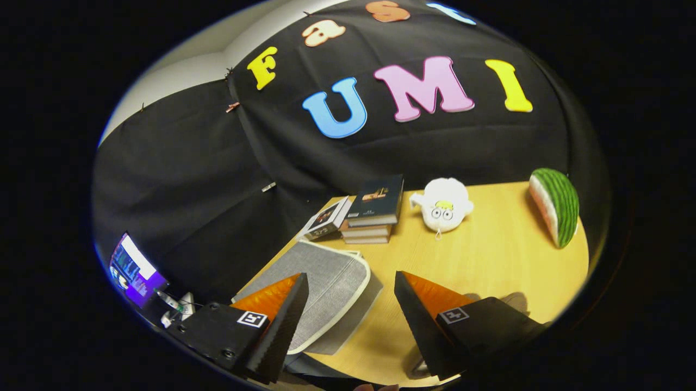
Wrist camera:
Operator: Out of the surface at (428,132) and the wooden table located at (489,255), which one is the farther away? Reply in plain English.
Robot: It would be the surface at (428,132).
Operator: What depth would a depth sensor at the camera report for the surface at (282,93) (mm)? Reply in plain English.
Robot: I'd say 751 mm.
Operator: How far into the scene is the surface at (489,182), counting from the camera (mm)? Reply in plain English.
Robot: The depth is 659 mm.
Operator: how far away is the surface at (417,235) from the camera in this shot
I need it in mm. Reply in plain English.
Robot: 528 mm from the camera.
